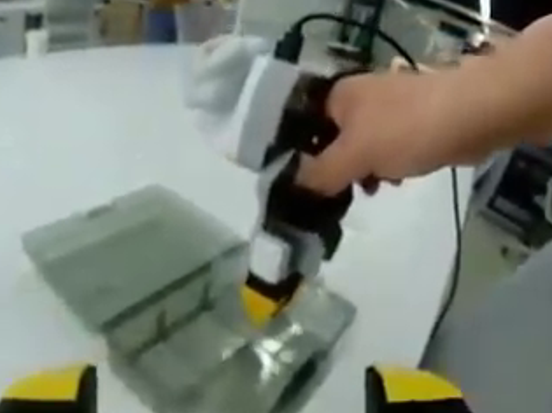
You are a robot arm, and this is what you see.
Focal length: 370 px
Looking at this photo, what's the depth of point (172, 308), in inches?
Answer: Approximately 10.6 inches.
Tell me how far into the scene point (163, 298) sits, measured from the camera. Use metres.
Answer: 0.259 metres from the camera.
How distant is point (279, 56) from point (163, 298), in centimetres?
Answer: Estimated: 18.6 centimetres.
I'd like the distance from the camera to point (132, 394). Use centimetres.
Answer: About 22.1 centimetres.
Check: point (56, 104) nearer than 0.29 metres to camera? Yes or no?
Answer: no
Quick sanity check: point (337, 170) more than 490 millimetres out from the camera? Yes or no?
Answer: no
